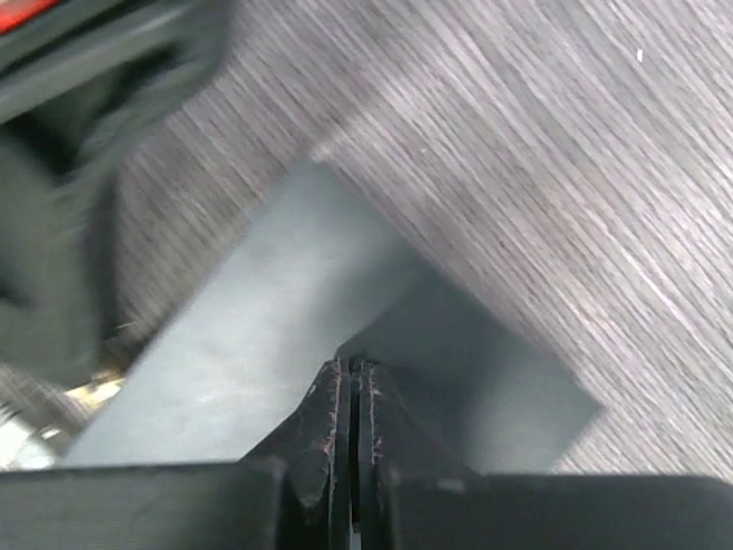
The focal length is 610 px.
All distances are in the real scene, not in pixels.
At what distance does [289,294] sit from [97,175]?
6.6 centimetres

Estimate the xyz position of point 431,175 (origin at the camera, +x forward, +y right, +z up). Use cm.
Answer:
(17.3, 1.8, 2.8)

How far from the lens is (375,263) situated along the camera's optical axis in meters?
0.150

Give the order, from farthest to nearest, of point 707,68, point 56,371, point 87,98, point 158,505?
point 707,68, point 56,371, point 87,98, point 158,505

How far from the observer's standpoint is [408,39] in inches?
6.80

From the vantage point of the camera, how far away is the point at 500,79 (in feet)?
0.563

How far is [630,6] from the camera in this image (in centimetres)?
16.9

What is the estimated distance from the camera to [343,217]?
156 mm

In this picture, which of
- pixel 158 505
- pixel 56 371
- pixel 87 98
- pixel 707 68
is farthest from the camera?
pixel 707 68

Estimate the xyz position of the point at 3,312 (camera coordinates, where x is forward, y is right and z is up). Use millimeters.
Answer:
(123, -75, -8)

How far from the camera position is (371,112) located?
0.174 meters

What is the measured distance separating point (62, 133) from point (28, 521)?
0.223 ft

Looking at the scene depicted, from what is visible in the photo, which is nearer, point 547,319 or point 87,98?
point 87,98

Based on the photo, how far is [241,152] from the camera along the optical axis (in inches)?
6.93

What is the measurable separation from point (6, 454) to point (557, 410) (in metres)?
0.167

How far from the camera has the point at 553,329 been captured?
0.173m

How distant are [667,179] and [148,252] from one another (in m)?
0.150

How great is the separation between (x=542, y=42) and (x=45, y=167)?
5.32 inches

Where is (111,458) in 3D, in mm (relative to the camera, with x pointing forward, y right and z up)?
(158, -68, -49)

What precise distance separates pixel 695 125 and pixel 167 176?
150 mm

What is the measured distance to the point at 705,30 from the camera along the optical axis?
6.63 inches

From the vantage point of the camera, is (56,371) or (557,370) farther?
(557,370)

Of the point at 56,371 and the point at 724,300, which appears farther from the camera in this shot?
the point at 724,300
